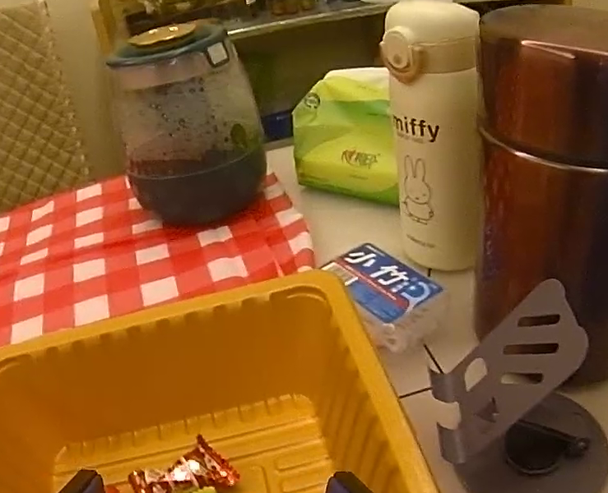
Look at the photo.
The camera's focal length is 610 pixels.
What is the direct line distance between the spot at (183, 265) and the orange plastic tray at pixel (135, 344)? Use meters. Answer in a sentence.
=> The distance is about 0.163 m.
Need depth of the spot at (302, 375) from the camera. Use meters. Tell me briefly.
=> Roughly 0.346 m from the viewpoint.
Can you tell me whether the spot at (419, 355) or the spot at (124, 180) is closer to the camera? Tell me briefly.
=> The spot at (419, 355), by the look of it.
